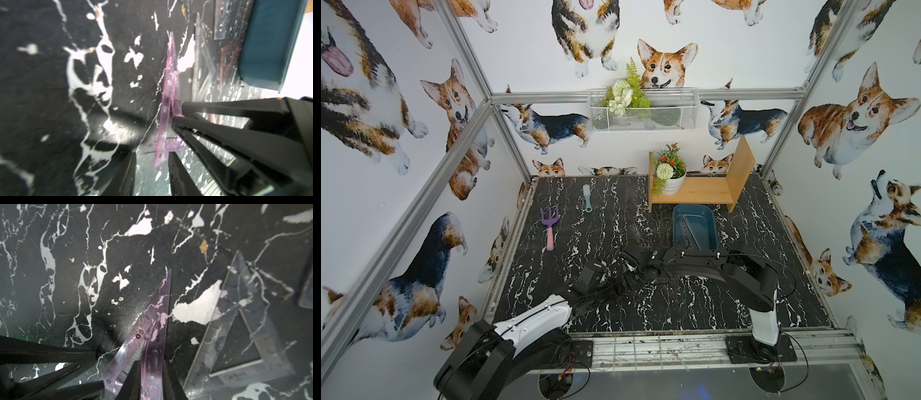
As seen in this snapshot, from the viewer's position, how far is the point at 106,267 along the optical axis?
0.318 feet

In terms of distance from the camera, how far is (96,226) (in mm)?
94

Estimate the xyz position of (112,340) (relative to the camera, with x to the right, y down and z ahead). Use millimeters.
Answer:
(-39, 34, 106)

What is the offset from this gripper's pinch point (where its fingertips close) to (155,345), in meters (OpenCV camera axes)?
(0.002, -0.016, 0.002)

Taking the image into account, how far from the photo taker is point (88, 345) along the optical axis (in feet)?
0.371

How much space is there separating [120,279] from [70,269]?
5.2 cm

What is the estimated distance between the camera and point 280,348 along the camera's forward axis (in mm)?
78

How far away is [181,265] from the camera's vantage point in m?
0.084

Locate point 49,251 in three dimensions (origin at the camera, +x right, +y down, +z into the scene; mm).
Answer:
(-100, -47, 107)

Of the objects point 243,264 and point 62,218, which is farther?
point 62,218

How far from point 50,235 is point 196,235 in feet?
0.433

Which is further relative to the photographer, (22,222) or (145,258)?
(22,222)

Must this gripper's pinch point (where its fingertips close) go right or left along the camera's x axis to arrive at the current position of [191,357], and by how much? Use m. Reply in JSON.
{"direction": "right", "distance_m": 0.033}

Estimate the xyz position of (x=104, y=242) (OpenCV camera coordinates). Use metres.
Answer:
(-0.041, -0.049, 0.094)

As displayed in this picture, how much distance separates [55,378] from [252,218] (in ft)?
0.560

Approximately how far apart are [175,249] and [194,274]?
2.3 cm

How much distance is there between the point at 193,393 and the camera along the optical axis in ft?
0.315

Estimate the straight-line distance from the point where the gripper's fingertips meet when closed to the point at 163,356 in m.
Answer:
0.011

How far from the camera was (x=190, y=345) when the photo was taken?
91mm

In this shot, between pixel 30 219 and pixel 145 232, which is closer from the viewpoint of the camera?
pixel 145 232

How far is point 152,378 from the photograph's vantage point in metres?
0.102

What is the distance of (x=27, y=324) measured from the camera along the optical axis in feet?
0.420

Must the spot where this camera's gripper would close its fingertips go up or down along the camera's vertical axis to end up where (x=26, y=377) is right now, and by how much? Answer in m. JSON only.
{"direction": "down", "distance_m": 0.040}

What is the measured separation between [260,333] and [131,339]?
0.101 meters

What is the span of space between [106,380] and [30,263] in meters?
0.140
